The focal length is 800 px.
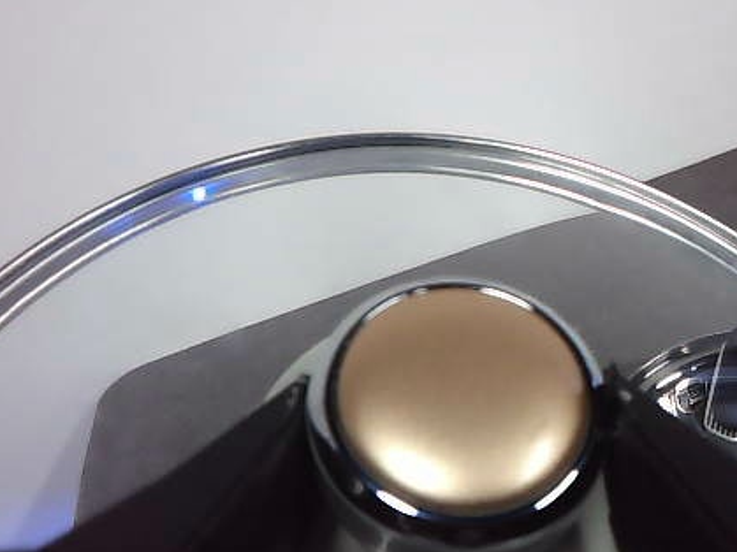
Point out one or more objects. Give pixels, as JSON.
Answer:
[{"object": "glass lid", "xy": [148, 343]}]

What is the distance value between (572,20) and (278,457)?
0.837 metres

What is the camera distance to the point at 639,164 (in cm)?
97.4

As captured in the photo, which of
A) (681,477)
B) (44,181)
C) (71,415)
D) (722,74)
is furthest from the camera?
(71,415)

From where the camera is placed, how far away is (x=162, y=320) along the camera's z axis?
98.9 centimetres

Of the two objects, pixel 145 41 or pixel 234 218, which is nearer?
pixel 145 41

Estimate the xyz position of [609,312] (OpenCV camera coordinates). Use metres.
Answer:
(0.222, 0.034, 0.721)

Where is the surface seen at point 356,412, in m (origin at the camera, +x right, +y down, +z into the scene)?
(-0.002, 0.018, 0.106)

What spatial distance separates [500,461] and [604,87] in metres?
0.877

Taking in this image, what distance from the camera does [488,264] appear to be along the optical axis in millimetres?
886

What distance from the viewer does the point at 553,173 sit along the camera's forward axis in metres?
0.235

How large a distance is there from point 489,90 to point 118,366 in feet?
1.814

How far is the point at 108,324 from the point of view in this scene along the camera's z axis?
0.977 meters

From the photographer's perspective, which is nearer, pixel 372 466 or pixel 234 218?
pixel 372 466

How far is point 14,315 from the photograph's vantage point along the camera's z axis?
220 mm

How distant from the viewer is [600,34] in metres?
0.865

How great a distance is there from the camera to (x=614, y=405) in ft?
0.375

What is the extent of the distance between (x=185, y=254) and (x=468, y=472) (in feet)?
2.877
